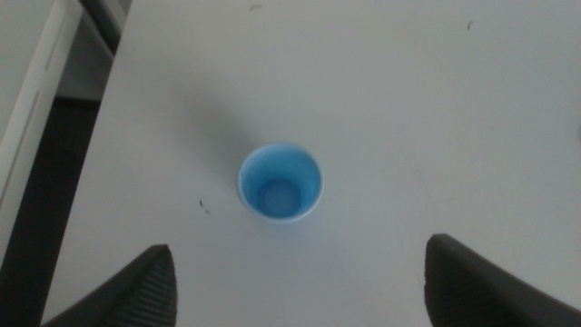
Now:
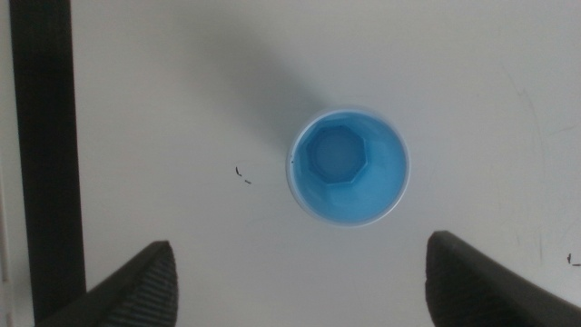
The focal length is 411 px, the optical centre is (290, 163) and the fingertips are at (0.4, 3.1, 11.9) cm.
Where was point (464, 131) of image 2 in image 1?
[375, 192]
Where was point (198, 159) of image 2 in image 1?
[172, 191]
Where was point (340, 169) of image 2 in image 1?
[281, 210]
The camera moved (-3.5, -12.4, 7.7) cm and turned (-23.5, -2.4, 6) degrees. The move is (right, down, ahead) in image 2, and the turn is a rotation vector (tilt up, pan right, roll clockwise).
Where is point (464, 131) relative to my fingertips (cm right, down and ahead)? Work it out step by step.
In image 1: (375, 192)
Lens distortion: small
Corrected for the turn = (375, 192) rotated by (23.5, 2.4, -6) degrees = (393, 6)
Parallax in y = 6 - 131 = -125 px
Pixels from centre = 6 - 163 = -157 px
Depth = (focal length * move down - pixels from centre * move ahead) / parallax = (411 * (-12.4) - (-157) * 7.7) / (-125) = (-5096.4 - (-1208.9)) / (-125) = -3887.5 / (-125) = 31.1 cm
Right of the camera = (x - centre x) * depth / focal length = (464 - 290) * 31.1 / 411 = 13.2 cm
Down from the camera = (y - centre y) * depth / focal length = (131 - 163) * 31.1 / 411 = -2.4 cm
From the fingertips = (right, down, depth) - fingertips = (13.2, -2.4, 31.1) - (0.4, 3.1, 11.9) = (12.8, -5.5, 19.2) cm
Between the fingers? no
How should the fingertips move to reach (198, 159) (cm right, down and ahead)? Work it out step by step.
In image 1: (172, 191)
Lens distortion: small
Corrected for the turn = (172, 191) rotated by (23.5, 2.4, -6) degrees = (180, 30)
Parallax in y = 30 - 159 = -129 px
Pixels from centre = 30 - 163 = -133 px
Depth = (focal length * move down - pixels from centre * move ahead) / parallax = (411 * (-12.4) - (-133) * 7.7) / (-129) = (-5096.4 - (-1024.1)) / (-129) = -4072.3 / (-129) = 31.6 cm
Right of the camera = (x - centre x) * depth / focal length = (198 - 290) * 31.6 / 411 = -7.1 cm
Down from the camera = (y - centre y) * depth / focal length = (159 - 163) * 31.6 / 411 = -0.3 cm
From the fingertips = (right, down, depth) - fingertips = (-7.1, -0.3, 31.6) - (0.4, 3.1, 11.9) = (-7.5, -3.4, 19.7) cm
Between the fingers? no
